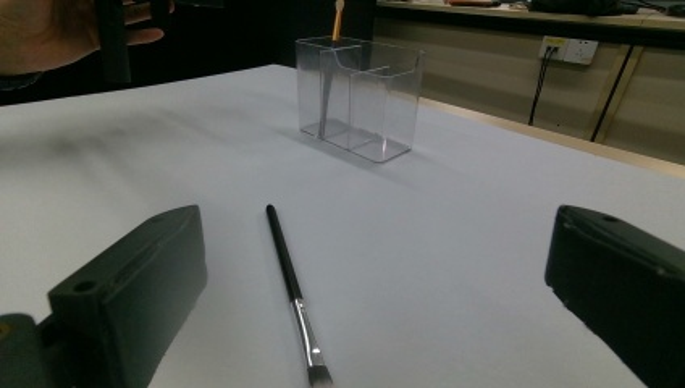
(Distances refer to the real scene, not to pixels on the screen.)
What's the distance between the point at x=312, y=235 and the point at x=26, y=134?
37.8 cm

Tell me the distance from the camera to the point at x=416, y=29.
163.4 cm

How far into the scene is the organizer, counting from the camera? Don't guess: give "not visible" if it isn't shown.
32.6 cm

